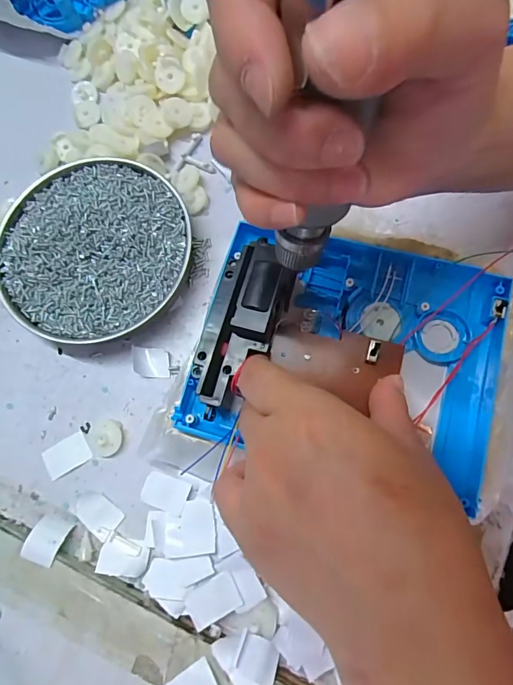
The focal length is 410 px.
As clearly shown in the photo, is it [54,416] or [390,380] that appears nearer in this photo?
[390,380]

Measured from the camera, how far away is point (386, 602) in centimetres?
13.1

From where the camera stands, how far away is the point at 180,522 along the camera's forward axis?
0.831 ft

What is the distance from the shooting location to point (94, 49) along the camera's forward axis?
1.070 ft

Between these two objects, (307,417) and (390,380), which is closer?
(307,417)

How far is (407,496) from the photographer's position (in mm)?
141

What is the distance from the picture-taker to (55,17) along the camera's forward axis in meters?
0.334

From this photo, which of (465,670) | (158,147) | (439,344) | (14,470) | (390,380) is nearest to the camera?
(465,670)

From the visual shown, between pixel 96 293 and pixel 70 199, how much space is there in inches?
2.86

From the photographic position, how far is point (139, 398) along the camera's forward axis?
27.8cm

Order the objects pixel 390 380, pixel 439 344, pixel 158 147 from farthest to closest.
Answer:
1. pixel 158 147
2. pixel 439 344
3. pixel 390 380

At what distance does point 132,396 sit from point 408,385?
0.176 meters

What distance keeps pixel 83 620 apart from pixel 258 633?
0.327 ft

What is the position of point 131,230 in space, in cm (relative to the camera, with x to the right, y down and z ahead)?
(-8.5, -7.7, 27.8)

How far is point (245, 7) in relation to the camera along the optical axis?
9.6 centimetres

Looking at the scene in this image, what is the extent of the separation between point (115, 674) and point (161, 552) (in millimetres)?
63

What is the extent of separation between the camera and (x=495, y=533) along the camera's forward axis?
245mm

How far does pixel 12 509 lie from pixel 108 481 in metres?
0.064

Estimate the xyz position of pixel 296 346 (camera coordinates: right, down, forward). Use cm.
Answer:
(2.3, 0.2, 23.8)

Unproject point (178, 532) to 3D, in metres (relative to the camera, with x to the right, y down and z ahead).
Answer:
(-0.047, 0.114, 0.252)

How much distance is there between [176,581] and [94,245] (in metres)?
0.219

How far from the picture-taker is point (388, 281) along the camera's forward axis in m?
0.245

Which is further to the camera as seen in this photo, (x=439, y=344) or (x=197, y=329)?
(x=197, y=329)
